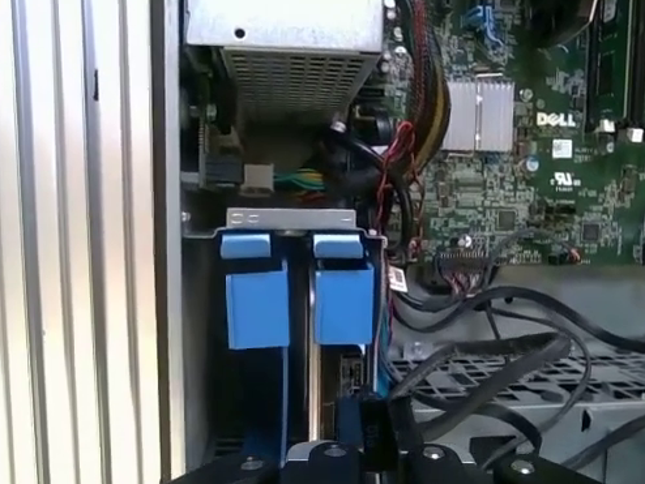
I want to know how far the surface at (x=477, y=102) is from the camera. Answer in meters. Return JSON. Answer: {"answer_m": 0.315}
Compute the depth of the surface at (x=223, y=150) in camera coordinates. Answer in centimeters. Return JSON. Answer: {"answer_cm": 20.6}
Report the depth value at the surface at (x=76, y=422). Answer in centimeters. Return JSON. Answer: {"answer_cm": 31.6}
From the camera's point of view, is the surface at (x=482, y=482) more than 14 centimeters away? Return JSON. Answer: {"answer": false}
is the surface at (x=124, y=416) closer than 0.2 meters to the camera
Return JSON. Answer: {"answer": false}
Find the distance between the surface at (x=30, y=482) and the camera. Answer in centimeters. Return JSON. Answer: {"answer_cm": 31.3}
